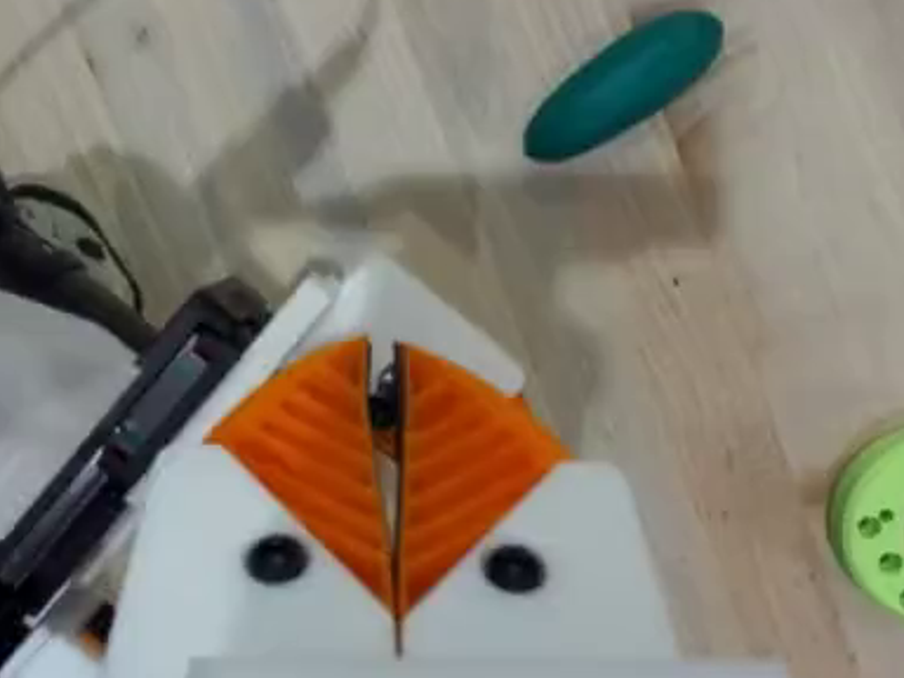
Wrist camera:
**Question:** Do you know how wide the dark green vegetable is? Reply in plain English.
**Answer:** About 1.4 inches.

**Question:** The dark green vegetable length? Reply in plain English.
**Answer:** 3.6 inches end to end.

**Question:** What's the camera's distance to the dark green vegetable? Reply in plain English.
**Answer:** About 13.7 inches.

